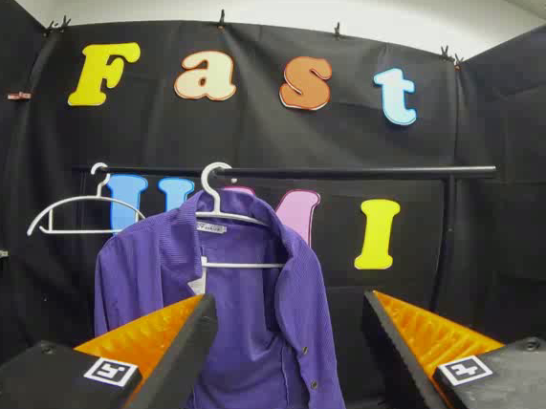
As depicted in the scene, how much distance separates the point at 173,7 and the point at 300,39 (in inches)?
30.51

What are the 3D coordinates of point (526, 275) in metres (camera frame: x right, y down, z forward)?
(0.862, 0.325, 0.776)

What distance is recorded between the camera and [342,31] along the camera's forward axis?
1.155m

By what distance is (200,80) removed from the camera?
1.018 m

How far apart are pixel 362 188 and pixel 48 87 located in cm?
135.0

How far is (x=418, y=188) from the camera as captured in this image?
3.645 ft

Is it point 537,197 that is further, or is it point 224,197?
point 537,197

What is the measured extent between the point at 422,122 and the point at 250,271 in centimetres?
103.1

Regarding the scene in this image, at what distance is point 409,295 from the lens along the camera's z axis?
1101 millimetres

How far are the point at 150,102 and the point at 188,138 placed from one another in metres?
0.217

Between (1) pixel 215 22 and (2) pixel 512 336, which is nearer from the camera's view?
(2) pixel 512 336

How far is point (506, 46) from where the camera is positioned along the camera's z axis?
871mm

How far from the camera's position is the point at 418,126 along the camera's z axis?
1.131 metres

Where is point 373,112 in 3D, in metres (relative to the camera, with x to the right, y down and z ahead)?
(0.392, -0.400, 1.101)

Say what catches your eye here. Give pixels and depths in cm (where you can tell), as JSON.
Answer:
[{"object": "empty white hanger", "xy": [79, 208]}, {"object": "purple ribbed shirt", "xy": [233, 308], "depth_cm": 52.8}, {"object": "black rail", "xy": [343, 172], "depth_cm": 41.5}]

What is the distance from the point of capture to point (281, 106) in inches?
41.55

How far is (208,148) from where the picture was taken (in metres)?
1.020

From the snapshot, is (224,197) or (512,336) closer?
(224,197)
